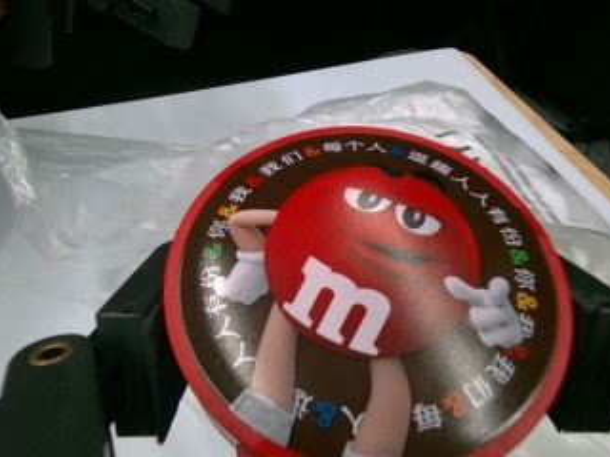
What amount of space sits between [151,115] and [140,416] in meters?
0.376

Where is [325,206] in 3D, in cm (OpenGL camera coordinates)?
(0.3, 0.3, -6.4)

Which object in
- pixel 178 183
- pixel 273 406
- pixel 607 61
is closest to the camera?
pixel 273 406

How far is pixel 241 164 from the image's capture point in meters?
0.070

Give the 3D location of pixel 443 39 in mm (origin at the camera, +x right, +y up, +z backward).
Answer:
(473, 649, -1405)

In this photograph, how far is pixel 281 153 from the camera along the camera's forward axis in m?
0.071

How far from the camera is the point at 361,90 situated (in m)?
0.432

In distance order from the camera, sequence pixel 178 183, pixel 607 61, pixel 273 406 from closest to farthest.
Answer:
1. pixel 273 406
2. pixel 178 183
3. pixel 607 61

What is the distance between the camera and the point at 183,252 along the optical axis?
0.061m

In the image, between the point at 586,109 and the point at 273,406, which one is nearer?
the point at 273,406

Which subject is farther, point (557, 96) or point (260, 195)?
point (557, 96)

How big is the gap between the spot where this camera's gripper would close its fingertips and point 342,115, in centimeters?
22.0

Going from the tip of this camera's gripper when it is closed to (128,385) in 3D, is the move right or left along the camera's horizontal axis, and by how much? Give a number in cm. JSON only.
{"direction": "left", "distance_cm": 3.5}

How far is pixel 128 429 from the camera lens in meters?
0.062

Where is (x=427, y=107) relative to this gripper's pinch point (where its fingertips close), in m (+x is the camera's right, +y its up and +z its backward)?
(0.083, 0.097, -0.197)

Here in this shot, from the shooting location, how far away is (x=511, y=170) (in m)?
0.280

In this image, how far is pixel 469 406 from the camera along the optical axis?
0.047 m

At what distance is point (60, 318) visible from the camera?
10.54 inches

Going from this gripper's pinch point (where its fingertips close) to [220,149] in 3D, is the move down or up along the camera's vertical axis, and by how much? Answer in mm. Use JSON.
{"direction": "up", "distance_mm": 64}

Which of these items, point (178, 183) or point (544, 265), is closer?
point (544, 265)

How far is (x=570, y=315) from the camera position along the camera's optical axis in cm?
5.6

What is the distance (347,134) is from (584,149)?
1.640 metres

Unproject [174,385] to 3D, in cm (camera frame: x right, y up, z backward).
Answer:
(-2.1, -2.6, -6.7)

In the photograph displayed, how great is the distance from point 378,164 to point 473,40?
1.517m

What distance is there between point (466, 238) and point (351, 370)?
2.7cm

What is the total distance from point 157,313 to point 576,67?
66.03 inches

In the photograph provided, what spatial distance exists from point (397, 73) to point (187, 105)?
22.7cm
